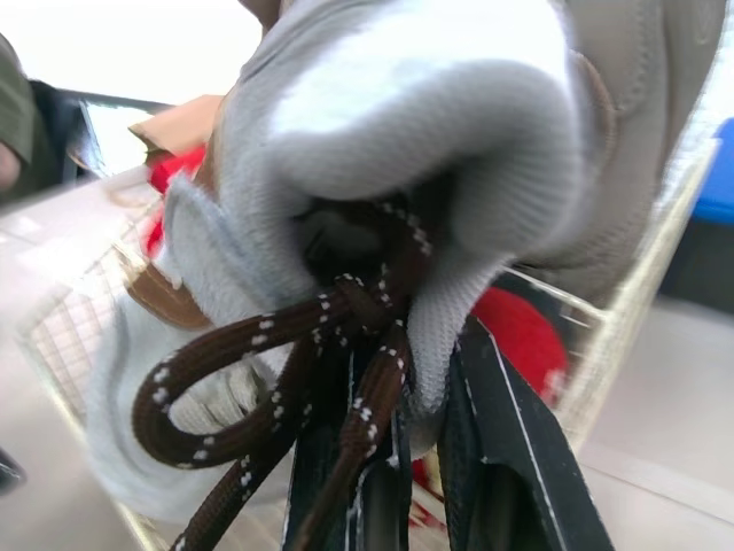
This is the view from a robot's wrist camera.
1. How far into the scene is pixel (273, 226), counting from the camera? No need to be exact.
66 mm or so.
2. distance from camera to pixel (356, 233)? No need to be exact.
That's 69 mm.
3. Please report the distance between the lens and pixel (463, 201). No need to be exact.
Roughly 60 mm.
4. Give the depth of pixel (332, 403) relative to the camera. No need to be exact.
Around 65 mm.
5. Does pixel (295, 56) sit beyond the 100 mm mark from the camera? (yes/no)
no
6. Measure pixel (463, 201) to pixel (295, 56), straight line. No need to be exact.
Approximately 36 mm.
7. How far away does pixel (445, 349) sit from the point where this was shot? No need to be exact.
The camera is 68 mm from pixel (445, 349).
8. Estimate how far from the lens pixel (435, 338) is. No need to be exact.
About 68 mm from the camera.
